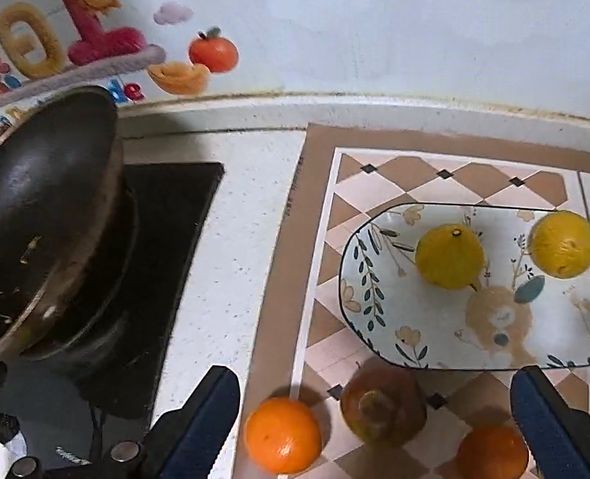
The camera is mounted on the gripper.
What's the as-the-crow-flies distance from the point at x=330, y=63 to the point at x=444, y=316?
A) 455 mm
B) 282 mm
B
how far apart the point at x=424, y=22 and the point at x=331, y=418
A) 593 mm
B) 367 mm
B
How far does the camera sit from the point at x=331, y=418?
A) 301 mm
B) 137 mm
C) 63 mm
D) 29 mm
A
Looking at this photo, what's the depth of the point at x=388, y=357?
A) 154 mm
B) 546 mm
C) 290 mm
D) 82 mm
C
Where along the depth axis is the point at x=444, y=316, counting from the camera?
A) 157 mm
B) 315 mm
B
